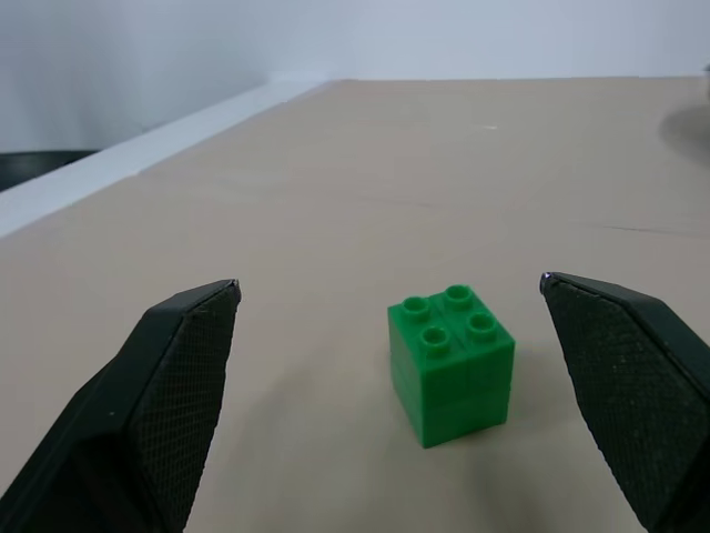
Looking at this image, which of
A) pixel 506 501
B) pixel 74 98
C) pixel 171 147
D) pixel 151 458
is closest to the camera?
pixel 151 458

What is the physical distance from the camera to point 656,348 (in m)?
0.064

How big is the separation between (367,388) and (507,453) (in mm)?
54

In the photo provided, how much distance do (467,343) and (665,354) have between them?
2.95 inches

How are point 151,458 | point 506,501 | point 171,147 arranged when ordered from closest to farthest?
1. point 151,458
2. point 506,501
3. point 171,147

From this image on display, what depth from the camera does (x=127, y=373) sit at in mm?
62

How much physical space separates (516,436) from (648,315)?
0.091m

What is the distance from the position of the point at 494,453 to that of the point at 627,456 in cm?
7.6

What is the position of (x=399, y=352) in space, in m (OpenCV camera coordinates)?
(0.015, 0.029, 0.149)

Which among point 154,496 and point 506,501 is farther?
point 506,501

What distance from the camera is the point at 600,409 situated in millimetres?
79

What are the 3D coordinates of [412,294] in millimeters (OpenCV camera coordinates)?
(28, 13, 215)

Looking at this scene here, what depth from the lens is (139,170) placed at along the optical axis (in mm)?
436

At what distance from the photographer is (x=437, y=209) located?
303mm

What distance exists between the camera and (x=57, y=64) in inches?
33.38

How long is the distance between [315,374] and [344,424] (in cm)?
2.5

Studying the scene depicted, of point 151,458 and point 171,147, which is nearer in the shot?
point 151,458

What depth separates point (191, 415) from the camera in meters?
0.072

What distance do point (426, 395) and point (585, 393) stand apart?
0.057 metres

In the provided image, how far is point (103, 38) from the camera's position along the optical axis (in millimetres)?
803

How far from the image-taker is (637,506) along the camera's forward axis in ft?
0.224

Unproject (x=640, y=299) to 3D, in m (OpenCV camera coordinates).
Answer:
(0.049, 0.005, 0.074)
